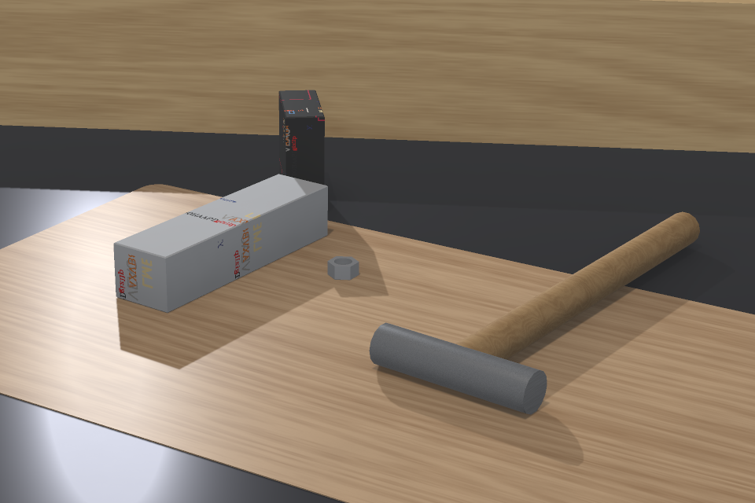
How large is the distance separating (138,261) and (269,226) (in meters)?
0.113

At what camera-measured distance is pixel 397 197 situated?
50.81 inches

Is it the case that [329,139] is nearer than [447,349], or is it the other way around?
[447,349]

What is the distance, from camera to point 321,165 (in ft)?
4.041

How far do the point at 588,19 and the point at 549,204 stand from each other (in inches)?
8.92

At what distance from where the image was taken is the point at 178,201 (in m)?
1.272

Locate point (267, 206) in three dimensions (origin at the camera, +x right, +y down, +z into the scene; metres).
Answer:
(-0.078, -0.032, 1.146)

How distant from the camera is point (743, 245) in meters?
1.201

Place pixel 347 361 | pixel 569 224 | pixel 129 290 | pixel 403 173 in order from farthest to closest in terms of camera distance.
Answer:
1. pixel 403 173
2. pixel 569 224
3. pixel 129 290
4. pixel 347 361

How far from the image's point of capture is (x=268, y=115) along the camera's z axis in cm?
147.8

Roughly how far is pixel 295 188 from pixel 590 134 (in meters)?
0.380

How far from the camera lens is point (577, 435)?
91.4 cm

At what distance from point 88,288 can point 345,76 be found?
435mm

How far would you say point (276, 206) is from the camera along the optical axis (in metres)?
1.147

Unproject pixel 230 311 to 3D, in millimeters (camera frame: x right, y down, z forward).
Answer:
(-98, 40, 1071)

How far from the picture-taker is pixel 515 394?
0.927 m
